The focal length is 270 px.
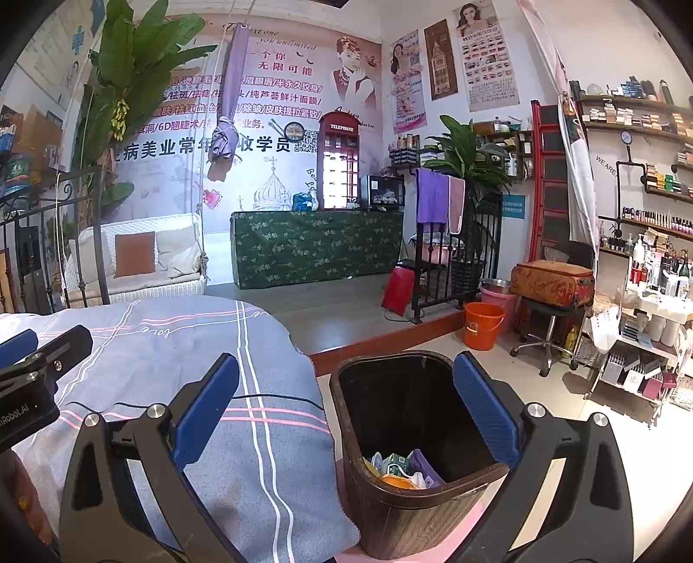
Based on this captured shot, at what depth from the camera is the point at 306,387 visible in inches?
11.88

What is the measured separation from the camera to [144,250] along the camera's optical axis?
1601 millimetres

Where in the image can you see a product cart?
(645, 346)

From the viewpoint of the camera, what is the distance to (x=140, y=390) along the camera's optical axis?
0.233m

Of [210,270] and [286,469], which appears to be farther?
[210,270]

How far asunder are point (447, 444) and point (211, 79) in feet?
11.510

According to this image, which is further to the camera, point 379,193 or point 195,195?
point 379,193

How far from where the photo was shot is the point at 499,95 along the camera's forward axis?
170.6cm

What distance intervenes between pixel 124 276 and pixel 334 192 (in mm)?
2399

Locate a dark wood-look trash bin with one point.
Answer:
(402, 515)

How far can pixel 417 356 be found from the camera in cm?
46.7

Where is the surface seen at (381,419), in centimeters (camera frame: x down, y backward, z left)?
(27.1, -47.6, -6.6)

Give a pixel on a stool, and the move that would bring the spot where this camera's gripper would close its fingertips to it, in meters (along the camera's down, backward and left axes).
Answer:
(544,308), offset (0.118, -1.095, -1.124)

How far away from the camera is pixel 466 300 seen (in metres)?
2.018

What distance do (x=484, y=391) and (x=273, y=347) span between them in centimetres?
35.2

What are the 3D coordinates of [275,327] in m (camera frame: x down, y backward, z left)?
(0.084, -0.476, 0.135)

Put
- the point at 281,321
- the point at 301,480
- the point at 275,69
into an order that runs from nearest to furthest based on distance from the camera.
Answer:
1. the point at 301,480
2. the point at 281,321
3. the point at 275,69

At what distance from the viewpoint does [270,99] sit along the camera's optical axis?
96.88 inches

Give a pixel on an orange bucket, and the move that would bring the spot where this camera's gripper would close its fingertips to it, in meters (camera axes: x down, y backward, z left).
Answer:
[483, 325], offset (0.244, -1.414, -0.867)

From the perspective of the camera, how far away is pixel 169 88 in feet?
6.074

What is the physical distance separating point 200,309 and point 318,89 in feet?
10.626
